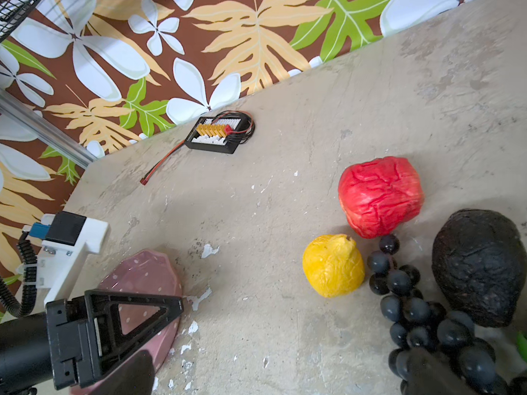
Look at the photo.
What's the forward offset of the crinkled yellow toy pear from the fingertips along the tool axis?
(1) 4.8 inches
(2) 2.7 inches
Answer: 1
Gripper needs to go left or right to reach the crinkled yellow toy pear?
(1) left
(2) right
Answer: 2
